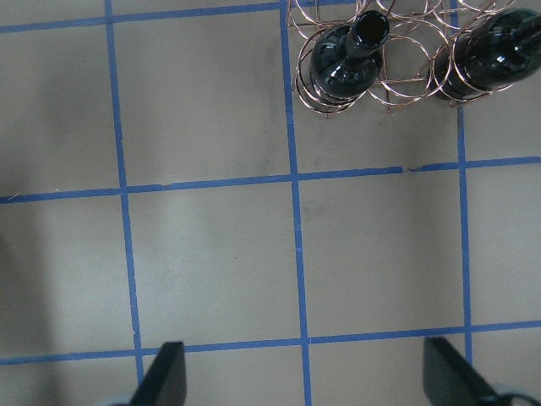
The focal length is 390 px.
forward reach from the fingertips to the black wine bottle located at (347, 57) (cm) = 21.1
horizontal and vertical gripper correction for the black wine bottle located at (347, 57) (cm) = right 5.5, then up 17.2
